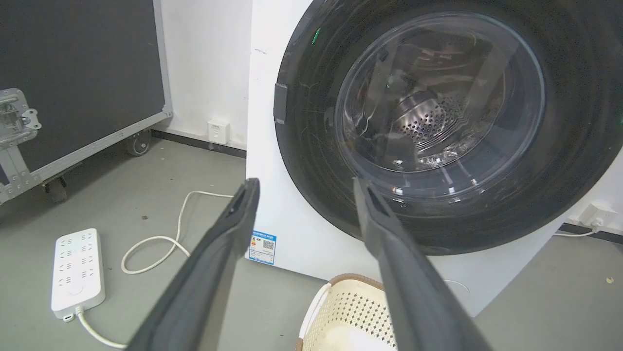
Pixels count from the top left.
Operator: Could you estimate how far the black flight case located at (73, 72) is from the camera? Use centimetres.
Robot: About 64.2 cm
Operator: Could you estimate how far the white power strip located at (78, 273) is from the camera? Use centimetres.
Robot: About 53.6 cm
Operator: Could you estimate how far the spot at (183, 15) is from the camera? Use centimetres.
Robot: About 90.6 cm
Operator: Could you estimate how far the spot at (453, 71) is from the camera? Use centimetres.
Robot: About 36.4 cm
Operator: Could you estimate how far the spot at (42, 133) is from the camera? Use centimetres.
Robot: About 60.1 cm
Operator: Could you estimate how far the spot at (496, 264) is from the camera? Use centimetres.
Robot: About 48.3 cm
